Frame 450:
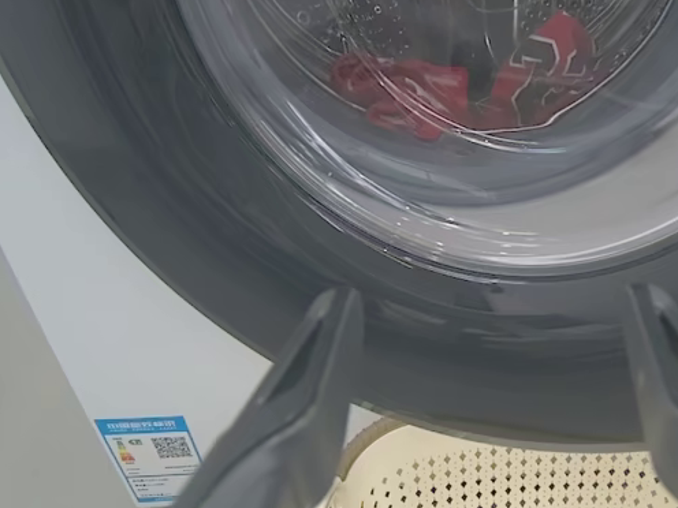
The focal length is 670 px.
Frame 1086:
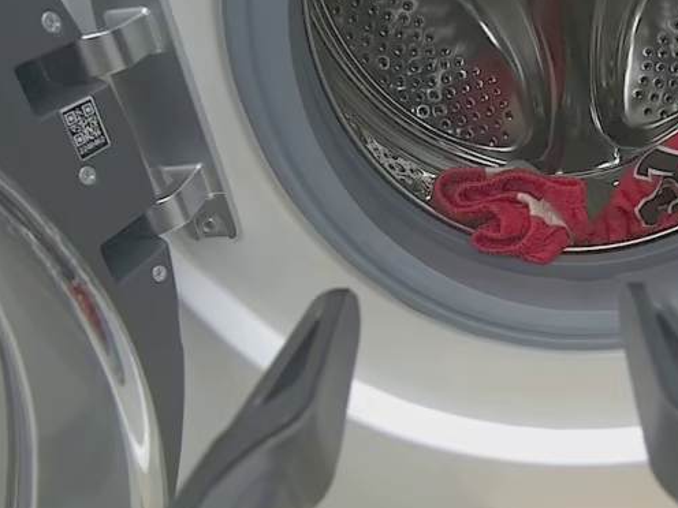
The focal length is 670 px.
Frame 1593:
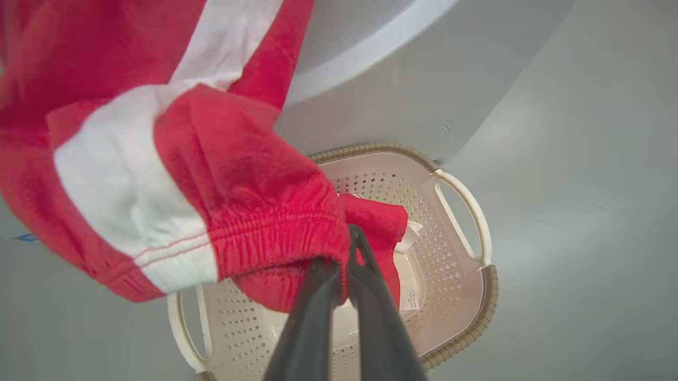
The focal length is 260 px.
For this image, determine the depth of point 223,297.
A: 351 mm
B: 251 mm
B
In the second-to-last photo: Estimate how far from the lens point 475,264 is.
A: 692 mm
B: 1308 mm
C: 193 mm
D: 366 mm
D
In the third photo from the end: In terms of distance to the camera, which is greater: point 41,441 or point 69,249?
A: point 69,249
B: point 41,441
B
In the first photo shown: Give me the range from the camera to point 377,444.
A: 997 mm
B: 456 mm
B
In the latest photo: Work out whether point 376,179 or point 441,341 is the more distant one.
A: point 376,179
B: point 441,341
A
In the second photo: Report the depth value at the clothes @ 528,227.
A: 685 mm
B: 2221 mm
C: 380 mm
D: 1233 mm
C
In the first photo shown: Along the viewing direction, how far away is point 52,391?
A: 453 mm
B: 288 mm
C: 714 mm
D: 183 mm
C
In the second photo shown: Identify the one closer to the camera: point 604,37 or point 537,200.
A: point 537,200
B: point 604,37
A
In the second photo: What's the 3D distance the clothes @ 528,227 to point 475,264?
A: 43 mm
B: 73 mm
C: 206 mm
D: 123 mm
A
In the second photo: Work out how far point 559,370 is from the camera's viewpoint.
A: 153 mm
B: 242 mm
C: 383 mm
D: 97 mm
C
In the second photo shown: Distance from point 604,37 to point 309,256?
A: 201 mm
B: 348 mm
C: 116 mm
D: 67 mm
B
